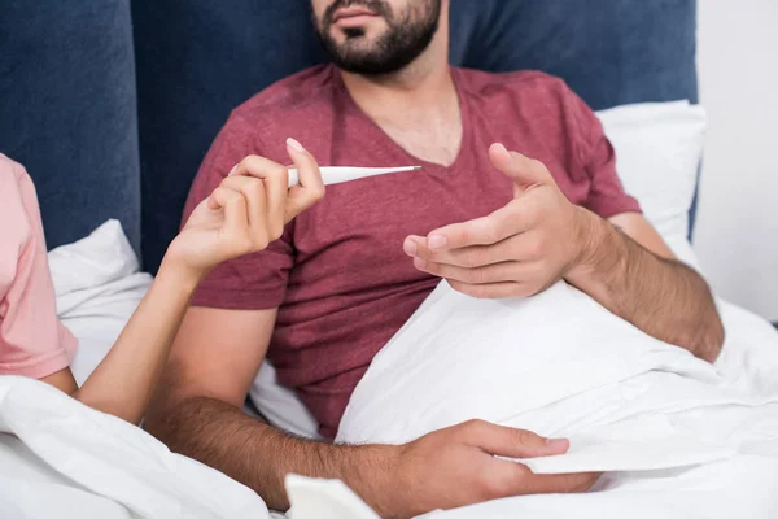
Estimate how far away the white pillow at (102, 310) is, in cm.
123.0
